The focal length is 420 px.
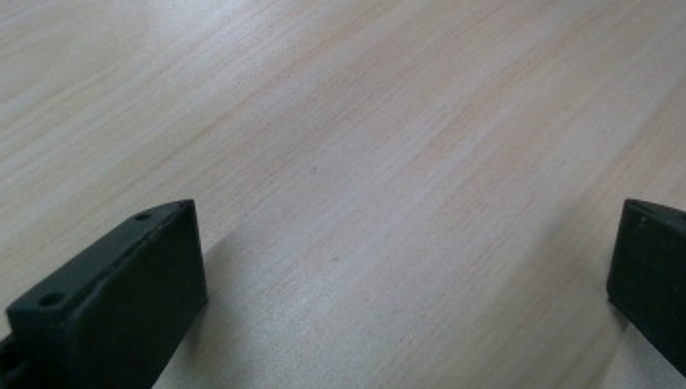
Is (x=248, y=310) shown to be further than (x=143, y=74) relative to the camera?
No

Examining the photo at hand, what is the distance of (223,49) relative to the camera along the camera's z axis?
133mm

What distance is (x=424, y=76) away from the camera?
0.407 feet

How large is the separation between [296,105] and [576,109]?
81 mm

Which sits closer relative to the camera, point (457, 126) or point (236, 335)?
point (236, 335)

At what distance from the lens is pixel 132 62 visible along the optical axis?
13.2 cm

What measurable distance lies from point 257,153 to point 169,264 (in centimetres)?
4.7

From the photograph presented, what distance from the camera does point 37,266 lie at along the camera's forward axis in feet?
0.336

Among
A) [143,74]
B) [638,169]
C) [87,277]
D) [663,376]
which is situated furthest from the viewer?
[143,74]

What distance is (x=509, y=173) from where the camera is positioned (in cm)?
10.8

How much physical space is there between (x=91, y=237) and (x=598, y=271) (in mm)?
122

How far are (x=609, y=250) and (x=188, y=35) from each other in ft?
0.451

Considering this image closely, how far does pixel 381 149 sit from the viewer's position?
11.3 centimetres

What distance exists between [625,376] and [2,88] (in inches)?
7.20

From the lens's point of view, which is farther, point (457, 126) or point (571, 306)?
point (457, 126)

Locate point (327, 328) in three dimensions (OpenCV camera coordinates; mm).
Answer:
(-3, 30, 94)

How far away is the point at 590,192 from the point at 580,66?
0.142ft

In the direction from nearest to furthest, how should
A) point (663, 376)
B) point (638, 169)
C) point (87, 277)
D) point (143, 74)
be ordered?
point (87, 277) < point (663, 376) < point (638, 169) < point (143, 74)

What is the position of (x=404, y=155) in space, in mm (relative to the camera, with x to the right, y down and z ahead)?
(17, -10, 112)

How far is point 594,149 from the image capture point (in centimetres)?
11.0

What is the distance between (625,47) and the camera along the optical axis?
0.126 metres

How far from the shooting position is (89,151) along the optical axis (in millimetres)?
117

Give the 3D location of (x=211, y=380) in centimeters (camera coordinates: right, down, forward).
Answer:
(-2.8, 3.9, 9.0)
